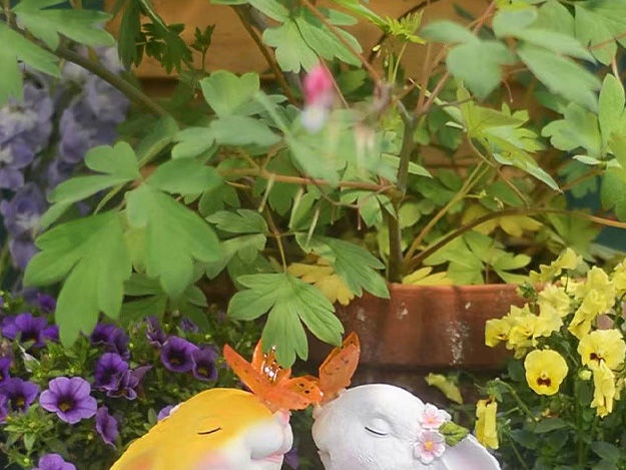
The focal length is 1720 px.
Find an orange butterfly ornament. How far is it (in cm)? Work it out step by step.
Position in the image: (273, 380)
Edge pixels: (223, 353), (318, 404)
Size in the image = √((318 − 223)² + (404 − 353)²) = 108 px
True size ≈ 5.9 cm
Distance from the camera = focal length × true size ÷ size in the image = 1720 × 5.9 ÷ 108 = 94.0 cm
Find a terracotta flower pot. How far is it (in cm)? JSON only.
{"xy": [397, 362], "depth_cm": 104.6}
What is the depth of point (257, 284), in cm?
93.4
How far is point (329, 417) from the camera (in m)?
0.96
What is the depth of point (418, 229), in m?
1.16
